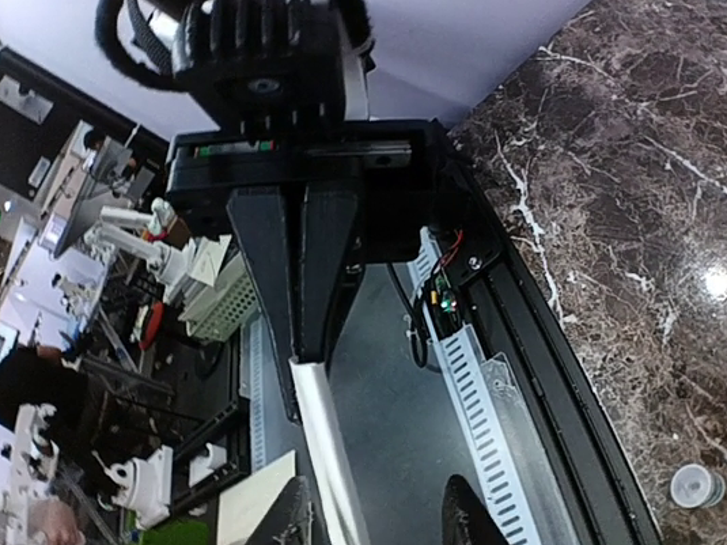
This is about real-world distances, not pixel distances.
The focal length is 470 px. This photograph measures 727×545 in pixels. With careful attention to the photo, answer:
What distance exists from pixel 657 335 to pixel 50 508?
100.0 cm

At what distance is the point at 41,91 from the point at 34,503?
720 mm

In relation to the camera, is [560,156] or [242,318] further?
[242,318]

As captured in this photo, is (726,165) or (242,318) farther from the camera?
(242,318)

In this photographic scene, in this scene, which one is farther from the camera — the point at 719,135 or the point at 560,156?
the point at 560,156

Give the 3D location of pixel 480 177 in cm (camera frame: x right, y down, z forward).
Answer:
(14.6, -11.8, 56.0)

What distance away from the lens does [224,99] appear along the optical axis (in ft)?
0.362

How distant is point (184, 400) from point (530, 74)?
2957 millimetres

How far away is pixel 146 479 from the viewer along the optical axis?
0.786 metres

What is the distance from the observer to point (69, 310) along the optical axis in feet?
10.575

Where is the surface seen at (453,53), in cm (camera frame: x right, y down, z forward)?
(12.6, -30.8, 60.0)

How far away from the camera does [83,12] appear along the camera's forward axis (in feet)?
1.580

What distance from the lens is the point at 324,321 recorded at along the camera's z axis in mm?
147

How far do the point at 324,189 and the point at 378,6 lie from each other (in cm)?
50.6

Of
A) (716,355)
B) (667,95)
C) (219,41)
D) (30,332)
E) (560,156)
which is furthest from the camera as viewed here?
(30,332)

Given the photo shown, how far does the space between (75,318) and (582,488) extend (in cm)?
379.8

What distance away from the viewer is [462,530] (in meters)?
0.073

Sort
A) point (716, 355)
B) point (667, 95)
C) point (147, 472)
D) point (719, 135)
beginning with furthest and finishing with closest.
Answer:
1. point (147, 472)
2. point (667, 95)
3. point (719, 135)
4. point (716, 355)

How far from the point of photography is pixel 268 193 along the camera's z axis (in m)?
0.152

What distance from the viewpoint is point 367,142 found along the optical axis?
161 millimetres

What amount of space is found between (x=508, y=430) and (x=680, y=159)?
29.4cm

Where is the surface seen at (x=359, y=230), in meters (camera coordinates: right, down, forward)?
(-0.001, -0.014, 0.154)

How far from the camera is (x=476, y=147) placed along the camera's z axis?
0.589 m
